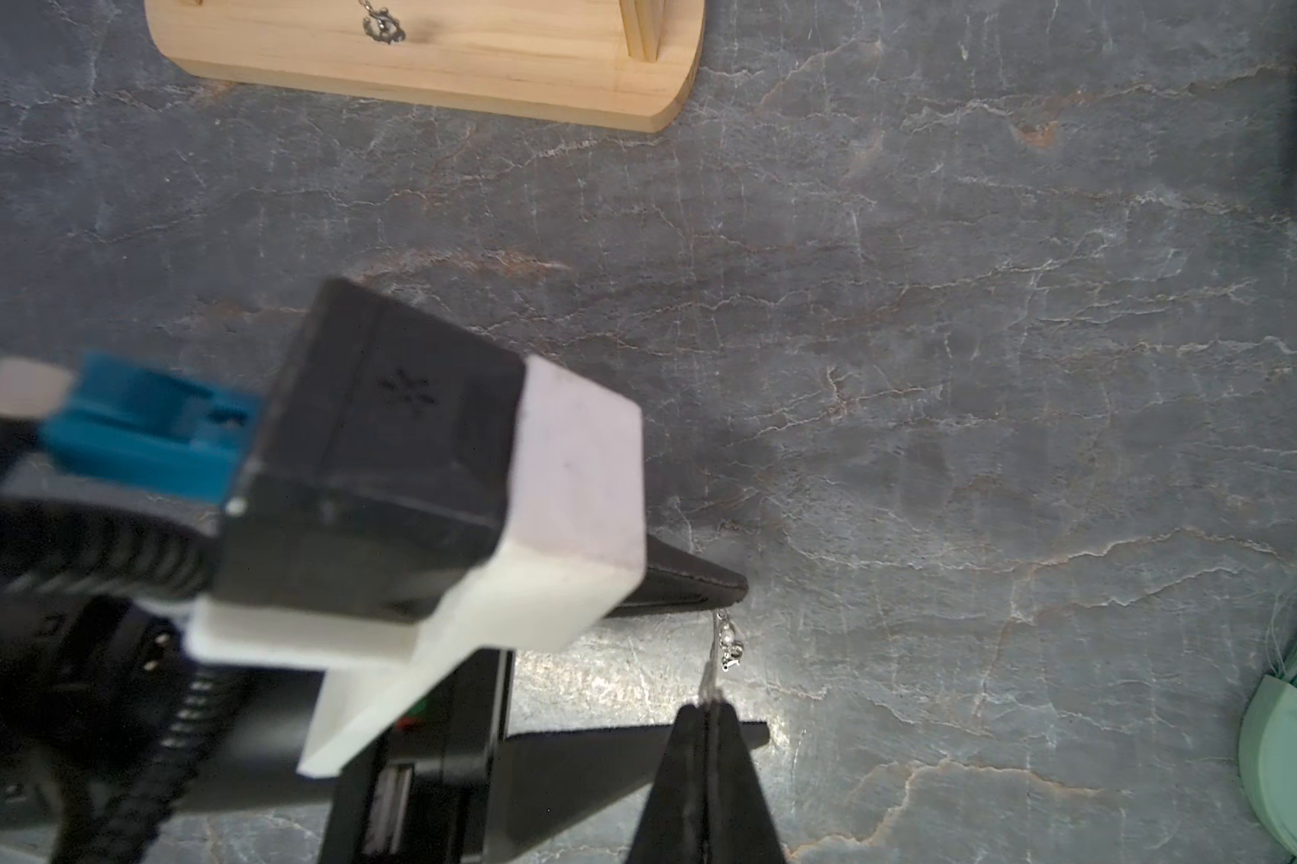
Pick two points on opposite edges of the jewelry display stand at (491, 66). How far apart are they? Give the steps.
Real size ≈ 23.9 cm
Opposite edges: (179, 66), (696, 66)
Size in the image = 696 - 179 = 517 px
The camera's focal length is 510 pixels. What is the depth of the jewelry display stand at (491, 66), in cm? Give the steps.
Distance from the camera = focal length · real size / size in the image = 510 · 23.9 / 517 = 23.6 cm
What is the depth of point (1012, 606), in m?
0.226
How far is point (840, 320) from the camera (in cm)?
23.2
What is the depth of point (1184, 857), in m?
0.221
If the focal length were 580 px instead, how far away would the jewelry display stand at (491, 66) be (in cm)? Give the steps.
Distance from the camera = focal length · real size / size in the image = 580 · 23.9 / 517 = 26.8 cm
